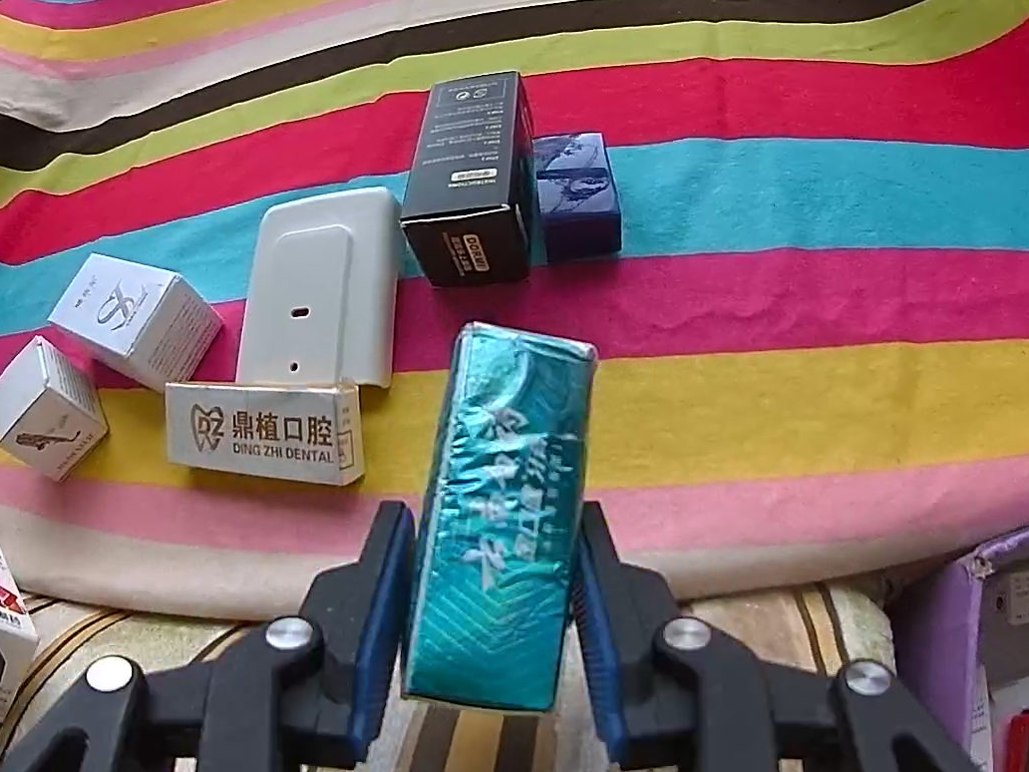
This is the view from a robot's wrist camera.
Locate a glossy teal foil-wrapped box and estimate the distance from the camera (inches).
column 502, row 516, 4.0 inches
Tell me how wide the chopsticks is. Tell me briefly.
I can't find the chopsticks in this picture.
